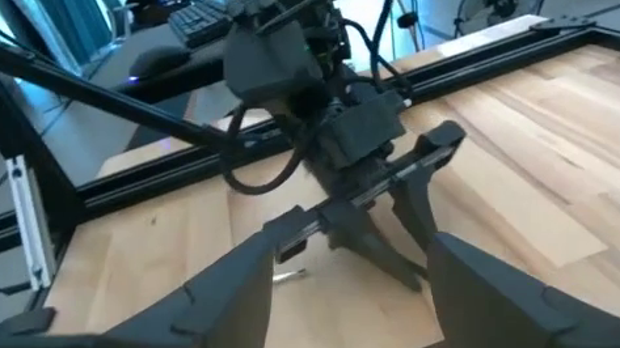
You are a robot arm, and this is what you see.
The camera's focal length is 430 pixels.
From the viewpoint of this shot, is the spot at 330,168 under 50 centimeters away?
Yes.
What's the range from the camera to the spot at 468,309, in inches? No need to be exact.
Around 3 inches.
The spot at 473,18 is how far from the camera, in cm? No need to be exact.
258 centimeters from the camera.
